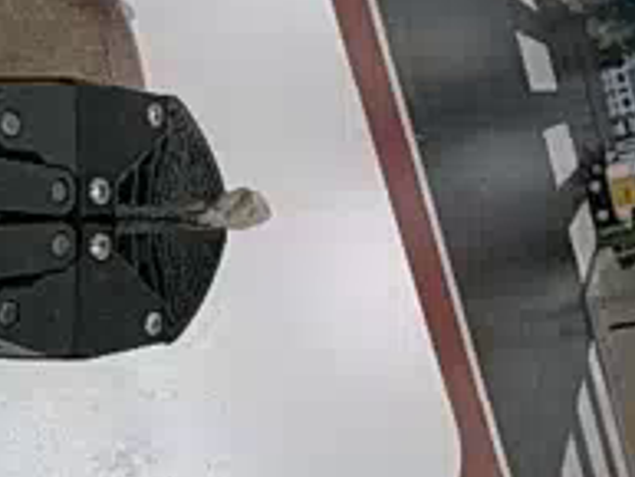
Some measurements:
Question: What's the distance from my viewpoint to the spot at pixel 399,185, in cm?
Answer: The depth is 293 cm.

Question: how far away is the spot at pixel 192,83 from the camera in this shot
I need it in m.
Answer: 0.38 m, roughly.

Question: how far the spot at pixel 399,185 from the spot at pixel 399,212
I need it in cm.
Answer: roughly 13 cm

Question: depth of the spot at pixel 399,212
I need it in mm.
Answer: Roughly 2859 mm from the viewpoint.

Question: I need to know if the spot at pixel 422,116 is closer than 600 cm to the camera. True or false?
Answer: true

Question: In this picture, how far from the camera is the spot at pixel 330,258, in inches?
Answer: 18 in, roughly.

